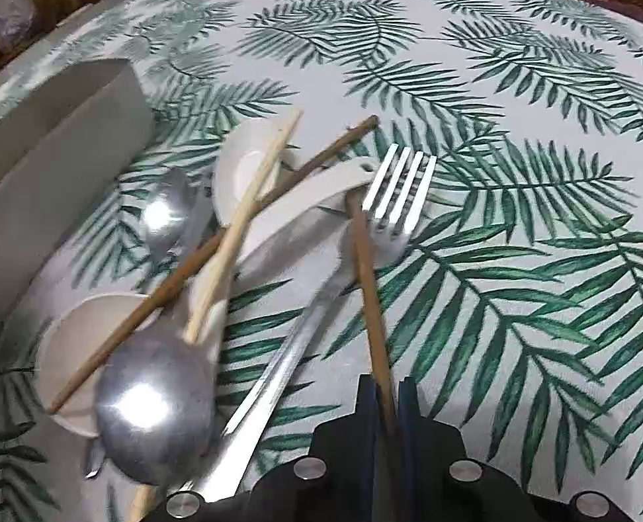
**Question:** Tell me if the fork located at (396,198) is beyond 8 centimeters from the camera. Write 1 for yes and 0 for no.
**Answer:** 1

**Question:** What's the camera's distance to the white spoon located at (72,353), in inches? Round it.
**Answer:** Approximately 5 inches.

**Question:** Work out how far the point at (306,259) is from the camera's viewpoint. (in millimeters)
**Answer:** Approximately 168 millimeters.

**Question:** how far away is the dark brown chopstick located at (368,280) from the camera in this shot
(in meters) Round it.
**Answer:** Approximately 0.15 meters.

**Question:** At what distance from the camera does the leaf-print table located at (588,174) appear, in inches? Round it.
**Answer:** Approximately 7 inches.

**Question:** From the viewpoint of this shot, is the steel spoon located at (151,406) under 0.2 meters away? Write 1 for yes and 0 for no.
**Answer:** 1

